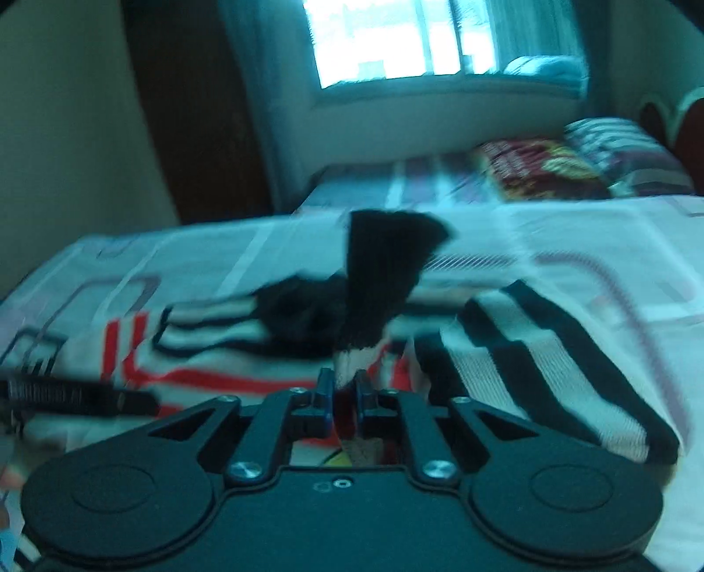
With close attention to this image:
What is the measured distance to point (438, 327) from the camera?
0.25 meters

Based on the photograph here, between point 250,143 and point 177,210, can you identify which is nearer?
point 250,143

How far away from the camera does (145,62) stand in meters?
1.42

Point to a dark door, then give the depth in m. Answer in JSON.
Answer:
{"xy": [194, 109], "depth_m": 1.634}

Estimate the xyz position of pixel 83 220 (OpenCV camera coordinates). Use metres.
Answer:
(-1.501, -0.457, 1.391)

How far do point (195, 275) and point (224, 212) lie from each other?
1.85m

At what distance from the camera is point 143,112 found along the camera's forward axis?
1.66 meters

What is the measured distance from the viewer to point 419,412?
0.274 ft

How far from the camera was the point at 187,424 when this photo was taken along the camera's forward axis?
7.7cm

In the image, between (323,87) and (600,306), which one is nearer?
(600,306)

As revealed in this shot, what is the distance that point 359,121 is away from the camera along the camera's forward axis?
63.16 inches

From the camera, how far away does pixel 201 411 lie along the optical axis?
82 millimetres

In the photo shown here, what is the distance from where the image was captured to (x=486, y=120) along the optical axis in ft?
4.82

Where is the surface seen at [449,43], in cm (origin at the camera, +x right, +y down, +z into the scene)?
(58.5, -145.7, 136.9)

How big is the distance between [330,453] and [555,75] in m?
2.29

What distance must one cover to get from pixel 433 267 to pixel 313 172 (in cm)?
166.4

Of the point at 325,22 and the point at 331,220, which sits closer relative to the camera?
the point at 331,220

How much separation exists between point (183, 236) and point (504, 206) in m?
0.53
